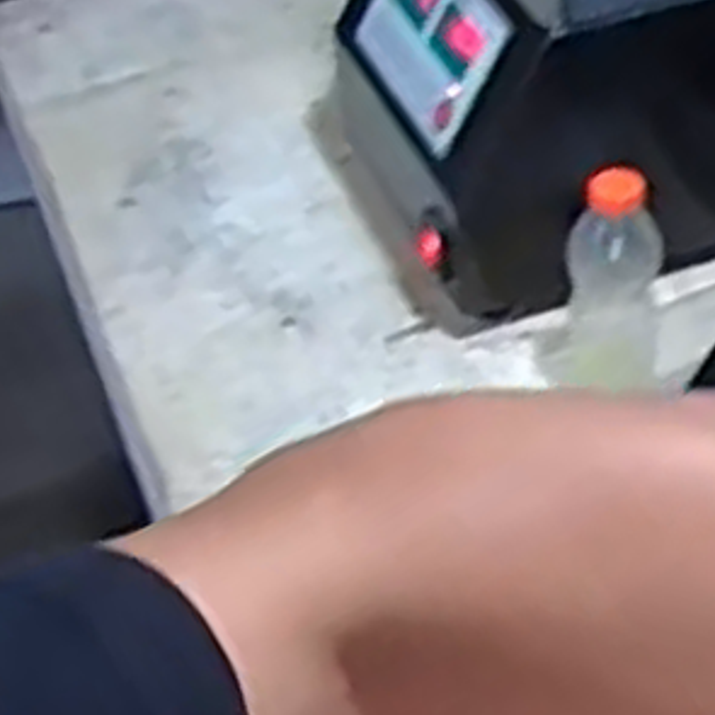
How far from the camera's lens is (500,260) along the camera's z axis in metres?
0.965

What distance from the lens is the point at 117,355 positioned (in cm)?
104.5

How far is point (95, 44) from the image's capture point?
4.198 feet

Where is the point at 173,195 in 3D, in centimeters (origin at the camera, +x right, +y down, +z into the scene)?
(-13.0, -11.5, 114.5)

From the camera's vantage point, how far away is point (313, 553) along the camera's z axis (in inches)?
11.90

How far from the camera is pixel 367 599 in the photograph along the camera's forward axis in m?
0.297

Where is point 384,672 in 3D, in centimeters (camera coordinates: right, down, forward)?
(0.5, 6.0, 30.6)

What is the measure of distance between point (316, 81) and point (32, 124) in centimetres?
22.9

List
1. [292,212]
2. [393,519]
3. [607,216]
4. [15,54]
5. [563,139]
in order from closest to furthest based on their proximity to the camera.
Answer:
[393,519], [607,216], [563,139], [292,212], [15,54]

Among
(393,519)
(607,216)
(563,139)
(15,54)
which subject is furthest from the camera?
(15,54)

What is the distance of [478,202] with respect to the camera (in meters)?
0.925

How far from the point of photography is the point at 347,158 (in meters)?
1.086

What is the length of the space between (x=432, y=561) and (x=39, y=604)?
70 millimetres

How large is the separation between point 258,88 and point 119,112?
0.381 feet

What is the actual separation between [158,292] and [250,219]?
9.2cm

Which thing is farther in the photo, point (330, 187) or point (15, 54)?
point (15, 54)

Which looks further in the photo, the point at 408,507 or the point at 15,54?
the point at 15,54

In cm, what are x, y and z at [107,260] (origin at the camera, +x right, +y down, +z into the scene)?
(-17.3, -6.8, 112.9)

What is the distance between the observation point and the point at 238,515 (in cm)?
32.2

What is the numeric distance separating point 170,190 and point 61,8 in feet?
0.923

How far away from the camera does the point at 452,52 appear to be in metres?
0.927

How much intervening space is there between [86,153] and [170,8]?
16.4 centimetres

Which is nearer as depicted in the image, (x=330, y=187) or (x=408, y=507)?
(x=408, y=507)
